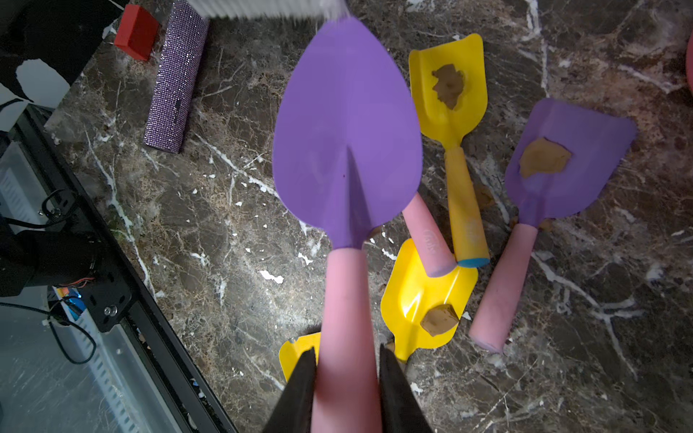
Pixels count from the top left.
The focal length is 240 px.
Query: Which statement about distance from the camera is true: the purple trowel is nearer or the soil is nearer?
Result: The purple trowel is nearer
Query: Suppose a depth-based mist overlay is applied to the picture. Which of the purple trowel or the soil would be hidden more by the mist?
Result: The soil
